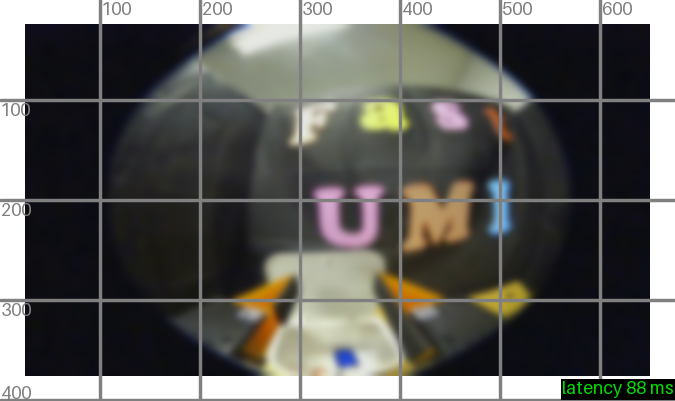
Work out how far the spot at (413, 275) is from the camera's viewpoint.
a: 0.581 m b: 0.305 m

a

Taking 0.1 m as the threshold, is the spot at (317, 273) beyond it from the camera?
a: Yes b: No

a

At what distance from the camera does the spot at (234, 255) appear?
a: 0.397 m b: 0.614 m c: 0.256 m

b

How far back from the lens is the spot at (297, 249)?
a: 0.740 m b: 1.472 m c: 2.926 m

a

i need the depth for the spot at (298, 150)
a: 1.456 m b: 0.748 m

b

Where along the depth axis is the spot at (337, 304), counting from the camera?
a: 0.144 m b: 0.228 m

b

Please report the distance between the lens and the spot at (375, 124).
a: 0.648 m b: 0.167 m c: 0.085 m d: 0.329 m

a

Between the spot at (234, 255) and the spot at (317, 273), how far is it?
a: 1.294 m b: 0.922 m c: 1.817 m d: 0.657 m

d

